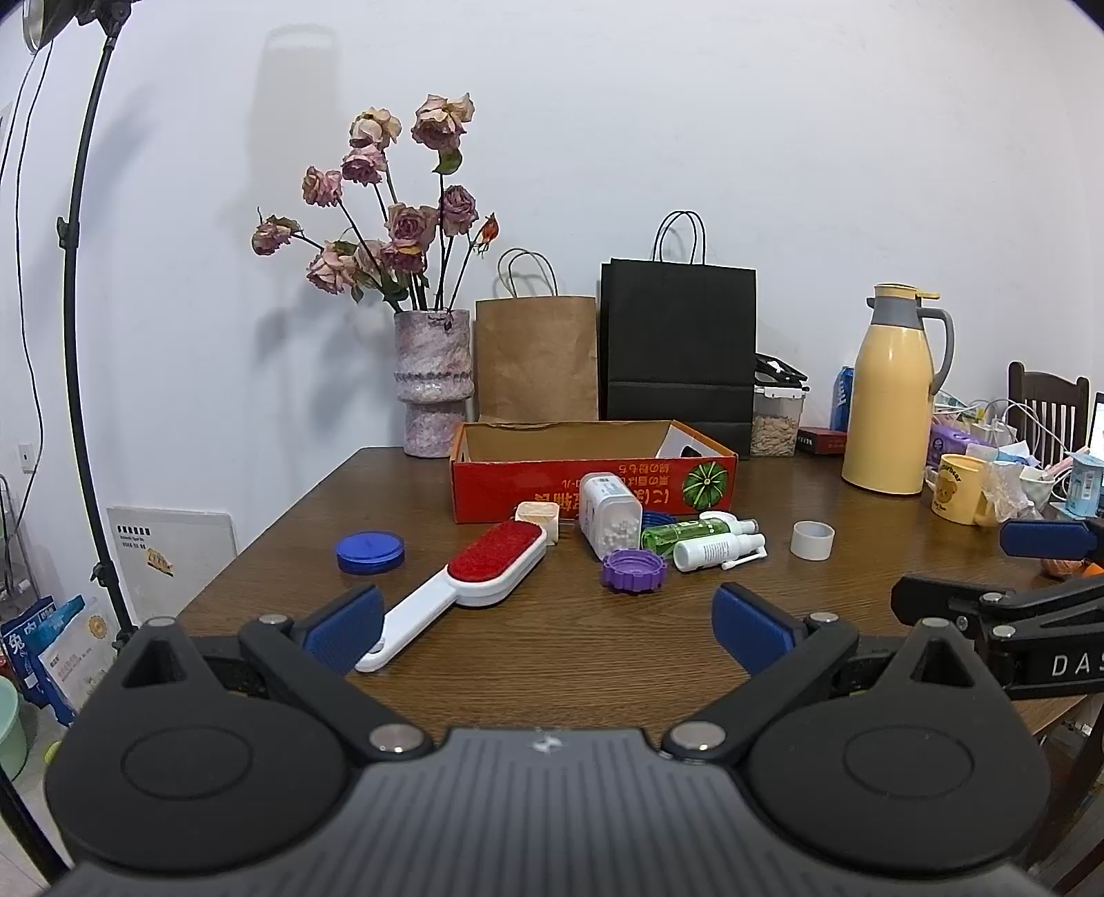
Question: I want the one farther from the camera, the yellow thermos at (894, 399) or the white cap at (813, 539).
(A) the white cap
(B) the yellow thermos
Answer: B

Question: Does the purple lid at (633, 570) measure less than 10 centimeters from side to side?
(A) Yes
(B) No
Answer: A

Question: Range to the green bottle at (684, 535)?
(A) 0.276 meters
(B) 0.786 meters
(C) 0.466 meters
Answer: C

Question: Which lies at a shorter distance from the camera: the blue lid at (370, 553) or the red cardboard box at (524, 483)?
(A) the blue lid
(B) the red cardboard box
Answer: A

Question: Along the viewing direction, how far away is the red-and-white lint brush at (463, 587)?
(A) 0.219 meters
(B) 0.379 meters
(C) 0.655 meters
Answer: B

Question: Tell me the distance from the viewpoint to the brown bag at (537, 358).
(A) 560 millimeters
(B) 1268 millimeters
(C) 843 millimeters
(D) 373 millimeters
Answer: C

